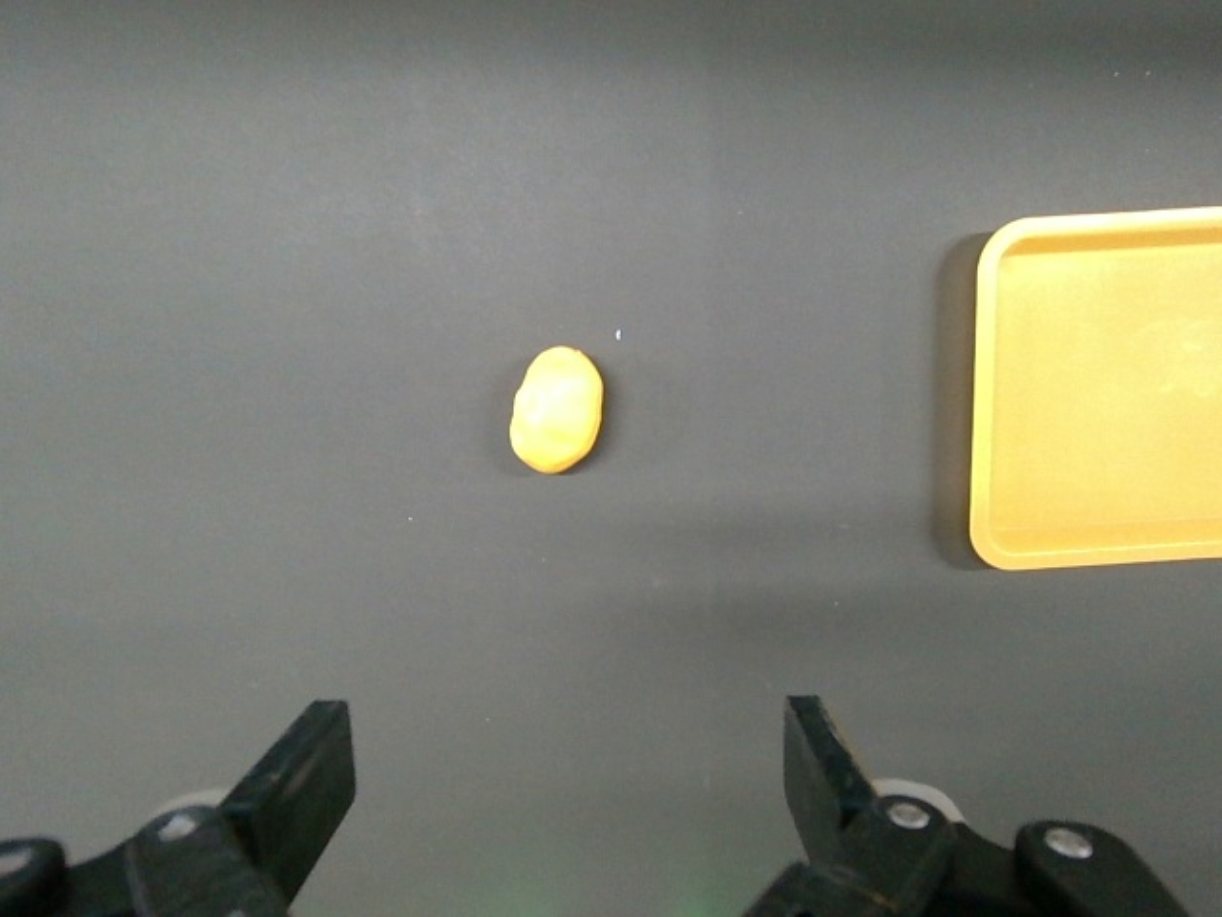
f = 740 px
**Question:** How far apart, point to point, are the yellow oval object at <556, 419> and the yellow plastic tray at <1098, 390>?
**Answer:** 41.8 cm

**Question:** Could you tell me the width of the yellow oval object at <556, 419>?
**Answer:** 6.3 cm

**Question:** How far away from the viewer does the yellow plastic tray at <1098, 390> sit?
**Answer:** 56.7 cm

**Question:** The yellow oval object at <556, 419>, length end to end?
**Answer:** 9.0 cm

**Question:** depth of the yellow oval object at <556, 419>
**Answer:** 52.1 cm

